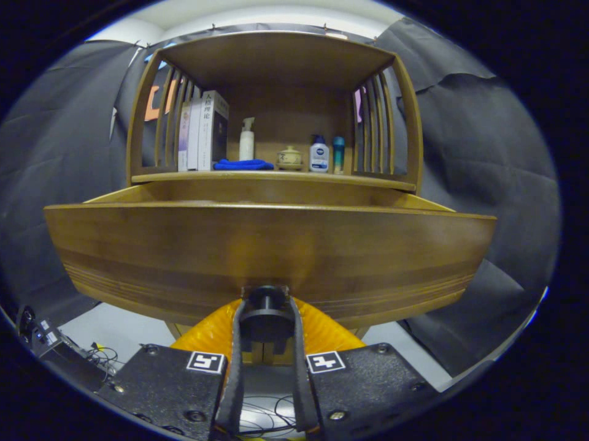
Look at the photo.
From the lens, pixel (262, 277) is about 5.4 in away.
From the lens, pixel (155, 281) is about 4.9 in away.
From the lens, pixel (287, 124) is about 22.6 in away.
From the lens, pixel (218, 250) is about 4.9 in away.
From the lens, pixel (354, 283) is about 5.9 in away.
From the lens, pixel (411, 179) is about 12.5 in away.
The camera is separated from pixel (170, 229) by 4.6 in.
